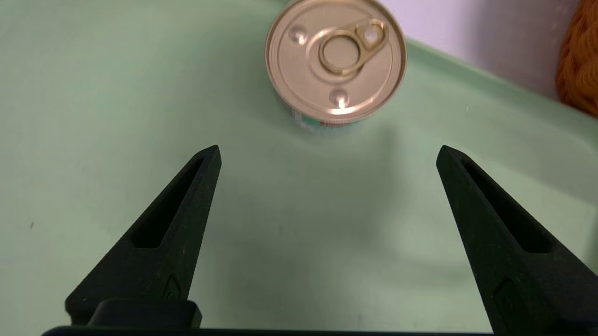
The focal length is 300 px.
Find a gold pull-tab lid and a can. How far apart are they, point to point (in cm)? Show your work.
Gold pull-tab lid: at (366, 31), depth: about 14.5 cm
Can: at (335, 42), depth: about 14.5 cm
Offset in the image plane: about 1.6 cm
Depth offset = 14.5 - 14.5 = 0.0 cm
Distance = sqrt(offset in the image plane^2 + depth offset^2) = sqrt(1.6^2 + 0.0^2) = 1.6 cm
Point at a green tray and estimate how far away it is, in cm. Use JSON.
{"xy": [136, 83], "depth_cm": 17.6}
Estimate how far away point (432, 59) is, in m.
0.178
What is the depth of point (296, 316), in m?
0.160
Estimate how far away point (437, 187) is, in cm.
17.2
